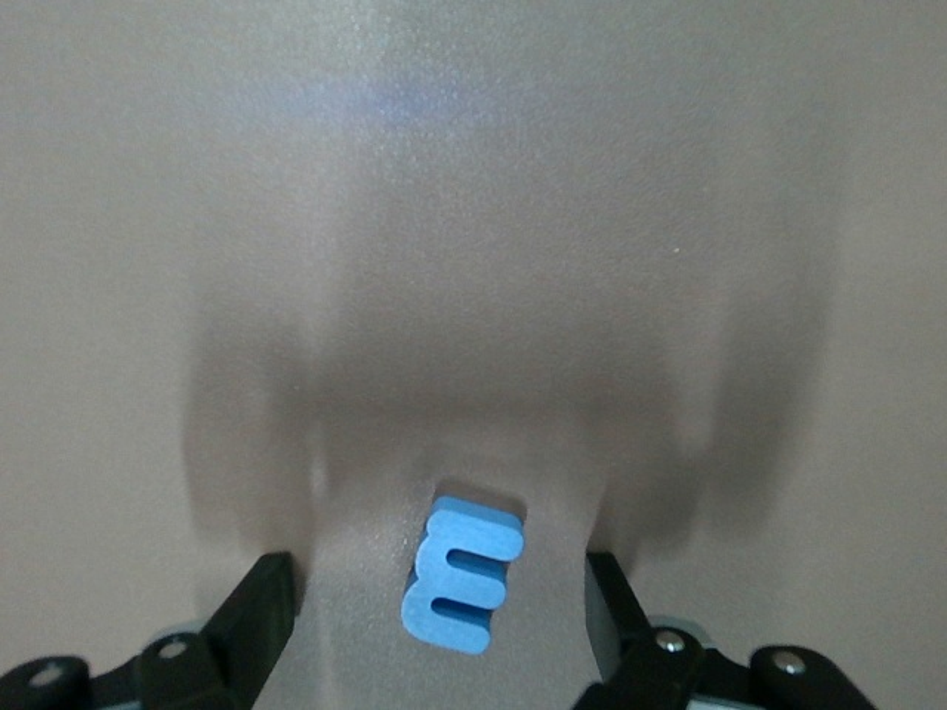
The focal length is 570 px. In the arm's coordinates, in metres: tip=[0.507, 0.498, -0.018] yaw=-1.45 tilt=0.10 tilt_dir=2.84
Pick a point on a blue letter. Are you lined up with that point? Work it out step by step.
Blue letter: pixel (462, 574)
Where the gripper would land: (439, 565)
Gap right in the image ≈ 0.008 m
Gap up in the image ≈ 0.012 m
Image right, in the arm's axes = (cos(yaw), sin(yaw)) = (cos(-1.45), sin(-1.45)) = (0.121, -0.993)
Image up, in the arm's axes = (-sin(yaw), cos(yaw)) = (0.993, 0.121)
Move = gap right × image right + gap up × image up = 0.008 × (0.121, -0.993) + 0.012 × (0.993, 0.121) = (0.013, -0.006) m
New position = tip + move = (0.507, 0.498) + (0.013, -0.006) = (0.520, 0.492) m
Length of the move = √(0.013² + (-0.006)²) = 0.014 m
Lined up (within 0.02 m)? 0.014 < 0.02, so yes
